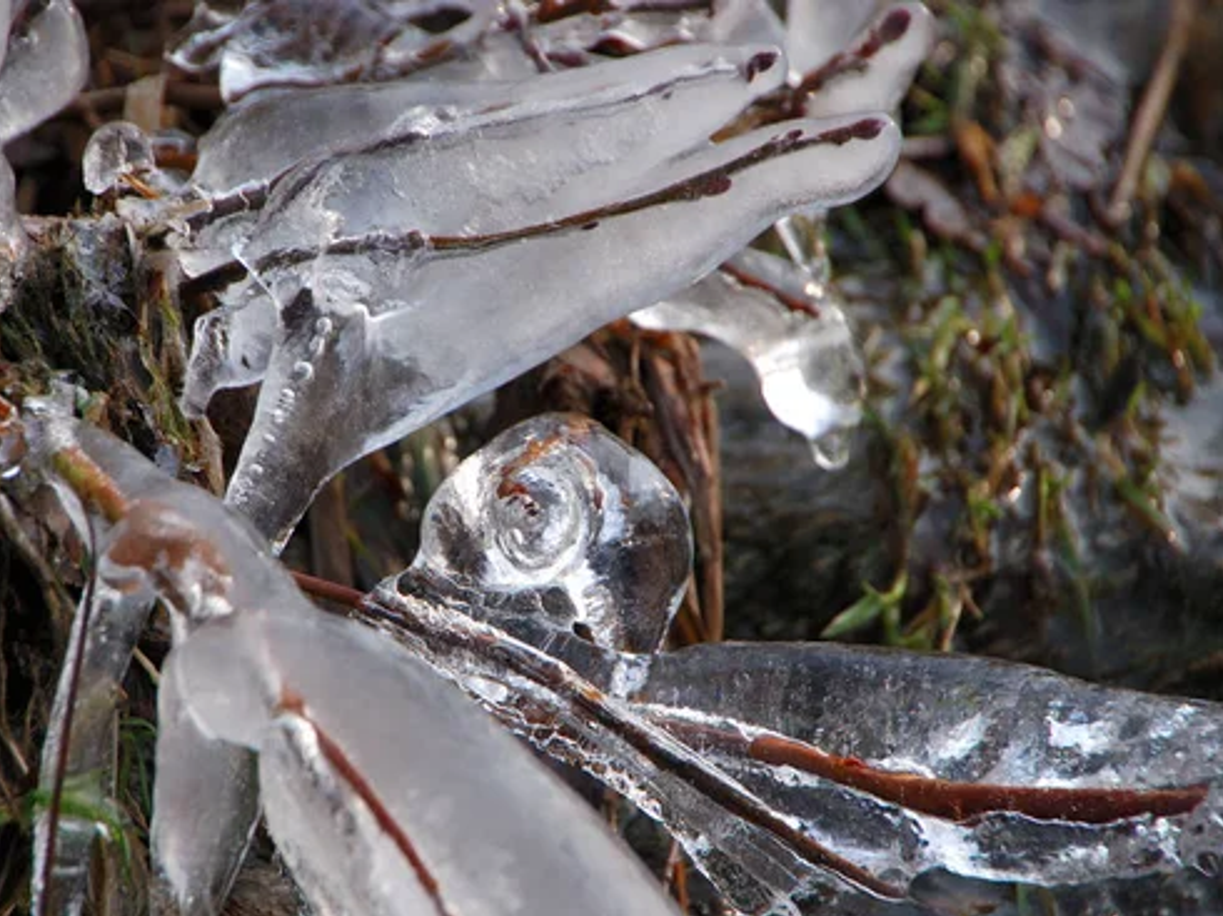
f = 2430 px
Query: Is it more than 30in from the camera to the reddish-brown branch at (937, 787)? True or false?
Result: False.
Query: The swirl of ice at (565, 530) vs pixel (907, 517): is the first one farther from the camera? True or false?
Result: False.
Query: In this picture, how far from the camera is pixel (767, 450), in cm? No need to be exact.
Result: Depth: 52cm.
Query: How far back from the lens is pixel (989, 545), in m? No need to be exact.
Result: 0.51m.
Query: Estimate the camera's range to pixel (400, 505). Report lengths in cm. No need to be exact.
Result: About 48cm.
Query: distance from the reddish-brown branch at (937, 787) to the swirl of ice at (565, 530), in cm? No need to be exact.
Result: It comes to 8cm.
